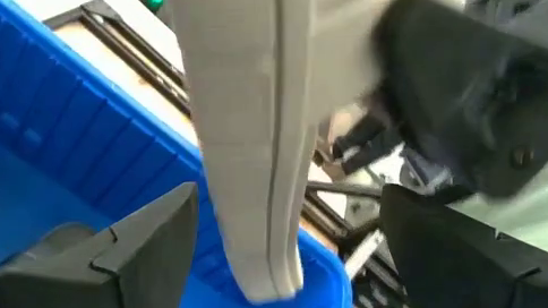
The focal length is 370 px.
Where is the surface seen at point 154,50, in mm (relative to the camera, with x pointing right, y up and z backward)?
(-253, 220, -762)

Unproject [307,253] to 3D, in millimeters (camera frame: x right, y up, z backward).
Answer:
(43, -128, -484)

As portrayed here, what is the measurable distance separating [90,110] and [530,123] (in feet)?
1.35

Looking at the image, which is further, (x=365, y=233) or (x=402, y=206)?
(x=365, y=233)

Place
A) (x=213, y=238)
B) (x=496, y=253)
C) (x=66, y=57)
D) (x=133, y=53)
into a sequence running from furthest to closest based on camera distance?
1. (x=133, y=53)
2. (x=213, y=238)
3. (x=66, y=57)
4. (x=496, y=253)

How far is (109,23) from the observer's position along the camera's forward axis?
2.343ft

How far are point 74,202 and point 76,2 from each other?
417 millimetres

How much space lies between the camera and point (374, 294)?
913mm

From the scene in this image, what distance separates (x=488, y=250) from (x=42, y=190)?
1.738ft

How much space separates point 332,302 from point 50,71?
1.420ft

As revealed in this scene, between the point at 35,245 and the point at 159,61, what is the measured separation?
0.48 metres

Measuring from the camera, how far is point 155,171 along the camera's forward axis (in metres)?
0.44

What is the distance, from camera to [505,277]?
0.205ft

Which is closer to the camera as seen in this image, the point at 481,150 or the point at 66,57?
the point at 481,150

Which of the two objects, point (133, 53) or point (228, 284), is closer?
point (228, 284)

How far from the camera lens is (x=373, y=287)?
898mm

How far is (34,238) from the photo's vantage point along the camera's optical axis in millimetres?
440

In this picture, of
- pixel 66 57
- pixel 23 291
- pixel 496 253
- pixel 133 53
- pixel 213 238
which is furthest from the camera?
pixel 133 53

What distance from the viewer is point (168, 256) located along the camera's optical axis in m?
0.08

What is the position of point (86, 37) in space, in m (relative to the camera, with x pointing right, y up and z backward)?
(-0.353, 0.219, -0.670)

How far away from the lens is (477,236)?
0.247 ft

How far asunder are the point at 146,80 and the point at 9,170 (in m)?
0.32

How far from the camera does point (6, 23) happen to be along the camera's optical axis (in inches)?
14.08
